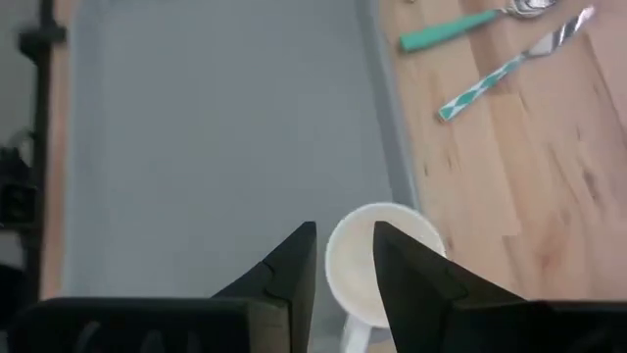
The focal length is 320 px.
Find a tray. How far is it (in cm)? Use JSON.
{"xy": [236, 142], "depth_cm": 35.2}
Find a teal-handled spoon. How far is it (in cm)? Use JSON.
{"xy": [414, 42], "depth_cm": 36.0}
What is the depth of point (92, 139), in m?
0.35
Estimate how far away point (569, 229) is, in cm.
31.9
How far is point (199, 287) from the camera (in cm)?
32.1
